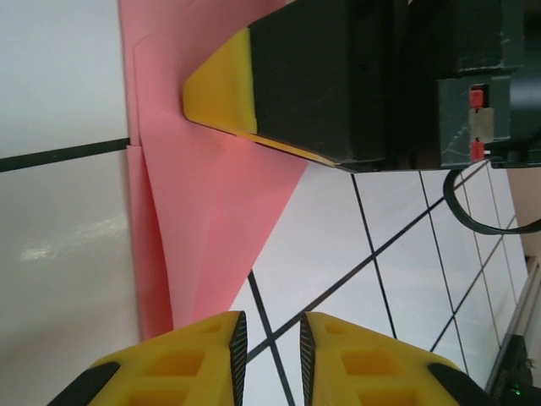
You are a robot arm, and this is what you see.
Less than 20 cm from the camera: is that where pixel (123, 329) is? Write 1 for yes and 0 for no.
1
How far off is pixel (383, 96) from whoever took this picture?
Somewhere near 11.4 cm.
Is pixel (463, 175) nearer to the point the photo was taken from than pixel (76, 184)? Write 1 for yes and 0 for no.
0
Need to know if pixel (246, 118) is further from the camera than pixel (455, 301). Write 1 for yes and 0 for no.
0
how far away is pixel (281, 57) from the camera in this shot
About 10.9 cm from the camera.
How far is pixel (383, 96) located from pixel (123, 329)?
Looks like 11.9 cm.
